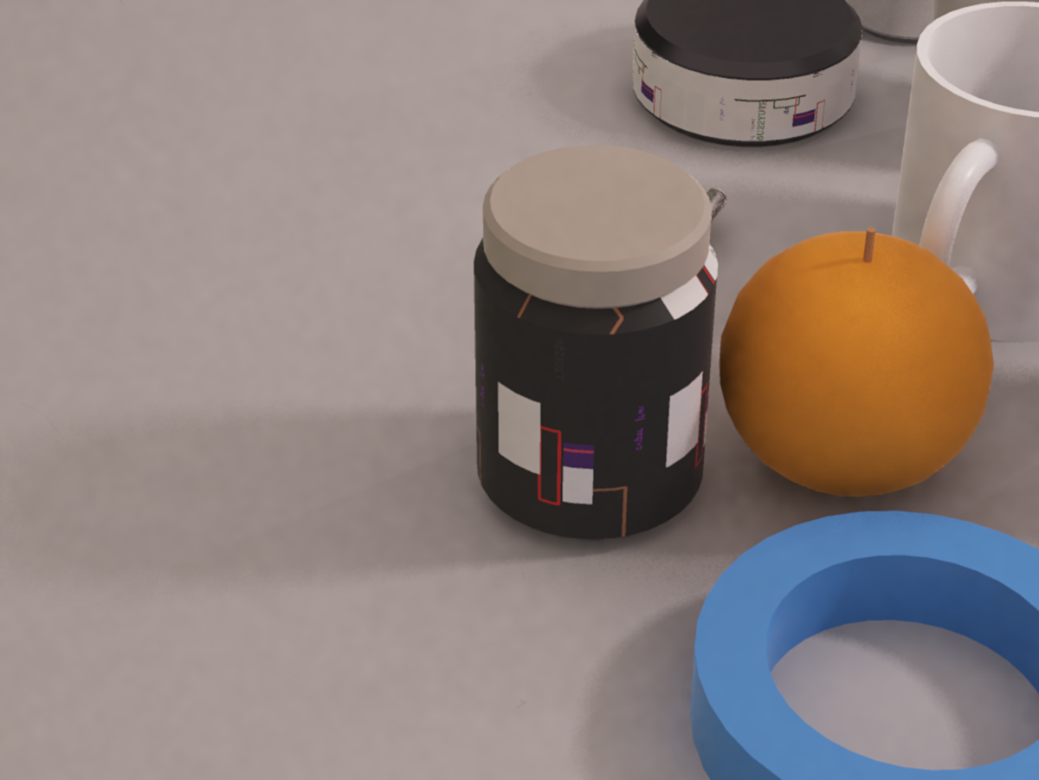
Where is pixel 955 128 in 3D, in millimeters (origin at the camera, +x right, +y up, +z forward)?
(134, 80, 637)

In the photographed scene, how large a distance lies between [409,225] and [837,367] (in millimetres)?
210

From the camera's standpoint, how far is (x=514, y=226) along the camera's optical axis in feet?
1.792

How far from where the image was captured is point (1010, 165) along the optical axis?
24.90 inches

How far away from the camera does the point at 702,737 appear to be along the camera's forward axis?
0.523 metres

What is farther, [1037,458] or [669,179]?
[1037,458]

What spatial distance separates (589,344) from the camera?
544mm

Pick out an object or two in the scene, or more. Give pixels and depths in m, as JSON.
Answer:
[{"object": "mug", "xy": [978, 159], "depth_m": 0.621}]

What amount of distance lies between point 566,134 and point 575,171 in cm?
20.8

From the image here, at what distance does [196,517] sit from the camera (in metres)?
0.602

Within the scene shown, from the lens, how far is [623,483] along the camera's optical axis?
57.5cm

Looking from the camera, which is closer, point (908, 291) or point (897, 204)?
point (908, 291)

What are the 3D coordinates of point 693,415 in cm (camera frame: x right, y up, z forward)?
(4.8, -0.7, 57.7)

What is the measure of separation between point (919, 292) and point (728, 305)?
0.122 m

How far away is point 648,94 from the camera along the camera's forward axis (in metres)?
0.774

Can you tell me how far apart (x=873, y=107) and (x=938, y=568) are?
0.282 meters

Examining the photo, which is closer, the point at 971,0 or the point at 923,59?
the point at 923,59

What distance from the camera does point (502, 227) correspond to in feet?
1.791
